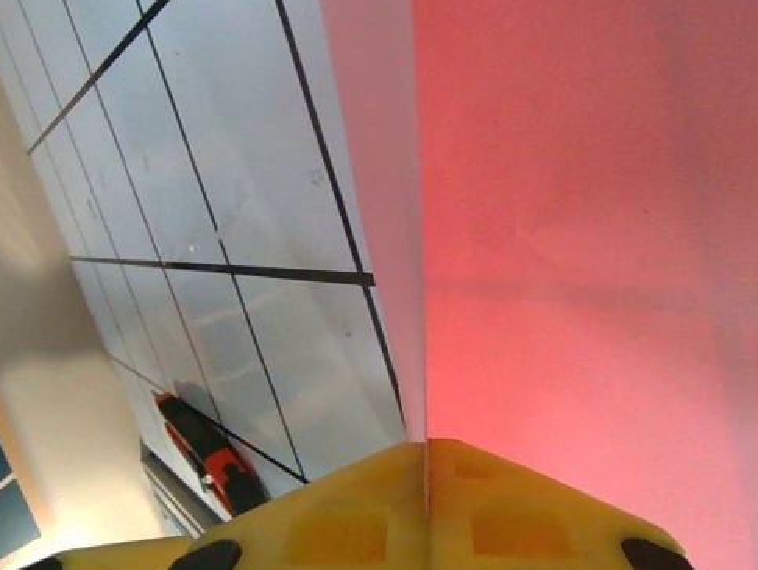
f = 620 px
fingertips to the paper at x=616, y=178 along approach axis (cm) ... 2.6
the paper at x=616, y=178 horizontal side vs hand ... right
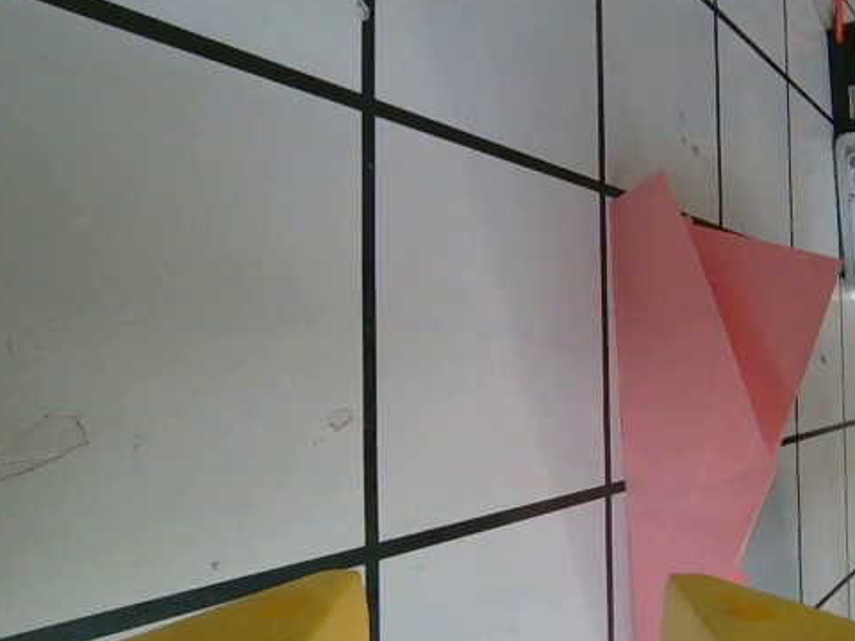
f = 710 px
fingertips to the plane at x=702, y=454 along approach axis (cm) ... 12.3
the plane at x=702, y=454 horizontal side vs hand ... right
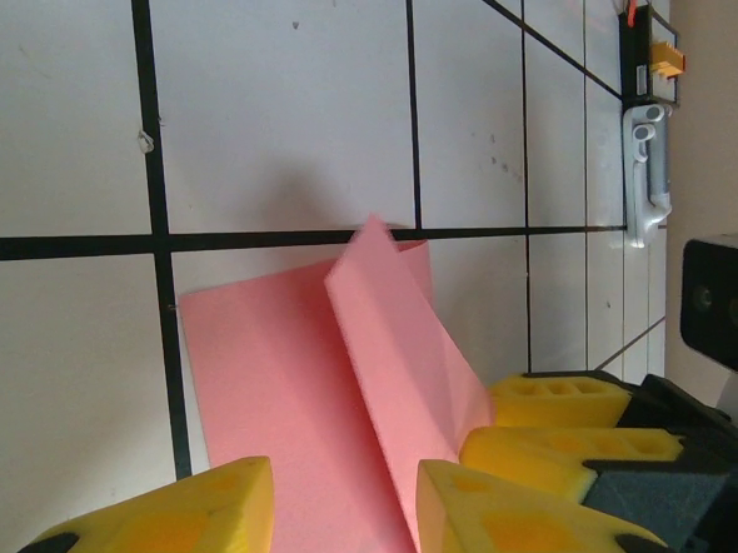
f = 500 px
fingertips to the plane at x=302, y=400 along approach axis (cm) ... 4.3
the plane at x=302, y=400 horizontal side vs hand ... left
